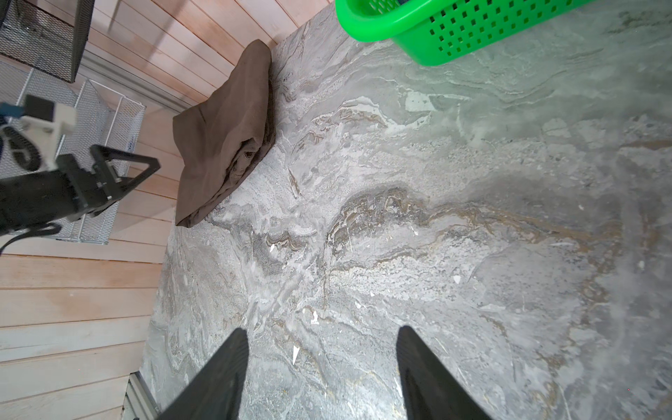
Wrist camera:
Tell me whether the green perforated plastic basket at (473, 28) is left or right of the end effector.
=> For the green perforated plastic basket at (473, 28), it's right.
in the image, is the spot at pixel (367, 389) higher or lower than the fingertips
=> The spot at pixel (367, 389) is lower in the image.
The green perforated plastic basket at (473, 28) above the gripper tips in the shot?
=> Yes.
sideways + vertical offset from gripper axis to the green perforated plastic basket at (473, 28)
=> To center the green perforated plastic basket at (473, 28) on the tool axis, the gripper moves 12.0 cm right and 12.0 cm up.
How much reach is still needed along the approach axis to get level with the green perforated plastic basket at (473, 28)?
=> Close to 15.3 cm.
